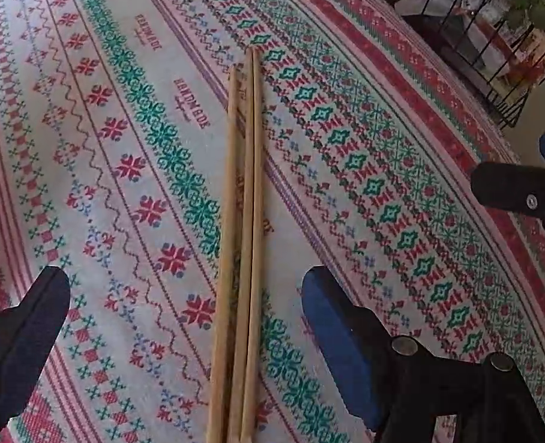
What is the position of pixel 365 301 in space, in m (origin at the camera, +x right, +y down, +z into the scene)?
(0.049, 0.041, 0.185)

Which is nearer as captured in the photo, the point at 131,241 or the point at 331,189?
the point at 131,241

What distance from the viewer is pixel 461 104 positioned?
23.6cm

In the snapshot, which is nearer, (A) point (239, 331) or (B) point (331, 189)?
(A) point (239, 331)

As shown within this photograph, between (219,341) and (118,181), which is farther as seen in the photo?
(118,181)

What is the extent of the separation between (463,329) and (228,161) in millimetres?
164

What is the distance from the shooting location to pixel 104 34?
0.215 metres

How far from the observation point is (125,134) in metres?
0.194

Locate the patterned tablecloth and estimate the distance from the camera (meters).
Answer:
(103, 105), 0.198 meters

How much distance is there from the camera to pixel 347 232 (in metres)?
0.196

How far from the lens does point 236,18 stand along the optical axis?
0.238m

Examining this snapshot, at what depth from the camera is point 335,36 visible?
0.245 meters

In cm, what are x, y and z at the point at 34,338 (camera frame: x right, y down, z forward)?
(-5.9, 3.3, 7.7)

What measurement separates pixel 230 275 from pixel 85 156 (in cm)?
10.6

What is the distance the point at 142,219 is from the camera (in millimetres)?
180

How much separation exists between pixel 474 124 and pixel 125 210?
0.239m

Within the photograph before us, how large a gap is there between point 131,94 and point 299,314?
0.161 meters

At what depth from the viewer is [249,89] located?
212 mm
